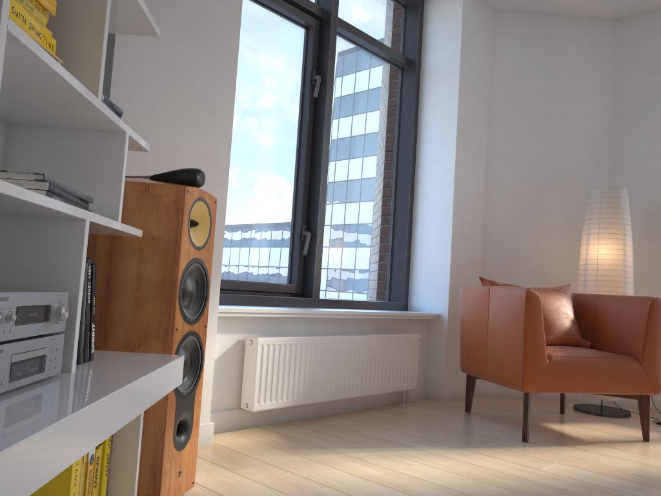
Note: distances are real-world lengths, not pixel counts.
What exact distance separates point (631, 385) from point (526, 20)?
2905mm

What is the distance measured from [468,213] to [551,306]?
1057mm

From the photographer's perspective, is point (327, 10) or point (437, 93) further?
point (437, 93)

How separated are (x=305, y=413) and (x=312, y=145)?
1.63 metres

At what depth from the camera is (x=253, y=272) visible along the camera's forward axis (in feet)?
10.9

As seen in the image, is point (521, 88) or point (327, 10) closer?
point (327, 10)

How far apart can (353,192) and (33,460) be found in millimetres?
3344

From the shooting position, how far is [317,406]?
10.6 feet

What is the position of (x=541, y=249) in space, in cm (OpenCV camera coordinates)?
(161, 1, 438)

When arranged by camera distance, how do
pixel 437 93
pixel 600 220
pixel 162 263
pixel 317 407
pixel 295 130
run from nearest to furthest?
pixel 162 263
pixel 317 407
pixel 295 130
pixel 600 220
pixel 437 93

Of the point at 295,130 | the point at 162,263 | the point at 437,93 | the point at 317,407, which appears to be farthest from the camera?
the point at 437,93

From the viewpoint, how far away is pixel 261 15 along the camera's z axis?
3.37 metres

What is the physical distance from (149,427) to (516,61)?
395 centimetres

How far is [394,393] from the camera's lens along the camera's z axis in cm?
376

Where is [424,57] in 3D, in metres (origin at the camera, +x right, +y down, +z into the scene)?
(0.71, -1.45, 4.35)

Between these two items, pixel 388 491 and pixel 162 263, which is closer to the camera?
pixel 162 263

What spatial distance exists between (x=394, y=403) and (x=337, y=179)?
1.53 m

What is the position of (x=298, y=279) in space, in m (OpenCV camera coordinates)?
(-0.20, 0.20, 3.52)

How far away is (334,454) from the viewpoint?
98.6 inches

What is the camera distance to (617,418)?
3.76 m

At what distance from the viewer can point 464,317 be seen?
11.8 ft

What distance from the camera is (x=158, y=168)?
2.36 metres

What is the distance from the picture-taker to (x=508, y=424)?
3346 millimetres
